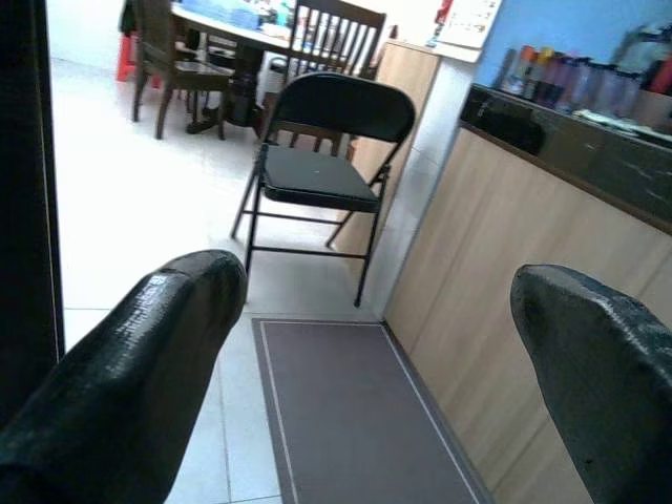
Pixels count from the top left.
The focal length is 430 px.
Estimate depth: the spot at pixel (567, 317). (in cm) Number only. 8.2
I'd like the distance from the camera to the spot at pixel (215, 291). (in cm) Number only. 8.7
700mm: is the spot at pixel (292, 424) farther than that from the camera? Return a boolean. true
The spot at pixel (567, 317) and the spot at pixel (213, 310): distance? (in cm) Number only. 7.0
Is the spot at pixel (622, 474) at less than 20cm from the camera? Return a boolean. true
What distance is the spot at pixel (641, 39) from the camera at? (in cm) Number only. 101.1
